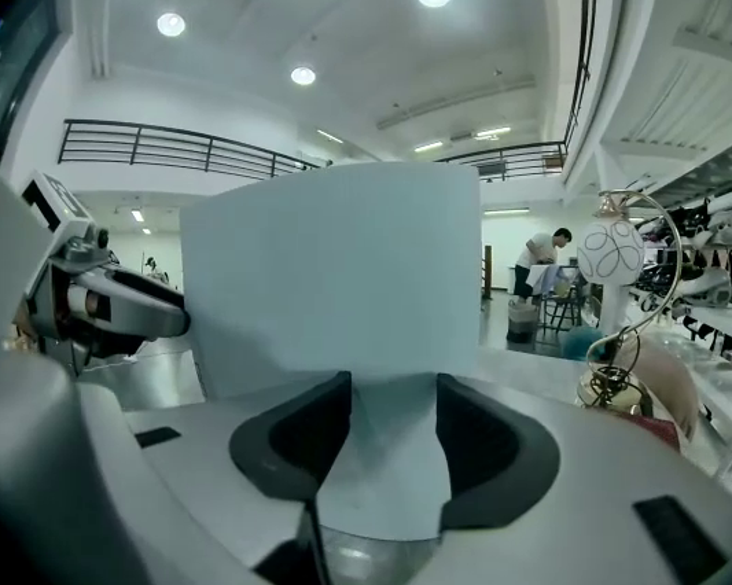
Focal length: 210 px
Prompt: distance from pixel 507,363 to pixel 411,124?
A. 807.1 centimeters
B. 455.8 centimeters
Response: A

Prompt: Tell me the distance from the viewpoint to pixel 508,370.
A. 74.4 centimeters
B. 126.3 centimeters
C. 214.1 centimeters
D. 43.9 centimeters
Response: D

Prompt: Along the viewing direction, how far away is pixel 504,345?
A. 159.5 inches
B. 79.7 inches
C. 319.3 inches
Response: B

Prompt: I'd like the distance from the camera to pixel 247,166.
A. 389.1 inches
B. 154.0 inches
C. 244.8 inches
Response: B

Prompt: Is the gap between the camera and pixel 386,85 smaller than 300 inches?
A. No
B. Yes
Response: B

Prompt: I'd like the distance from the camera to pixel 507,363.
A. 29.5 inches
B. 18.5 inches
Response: B

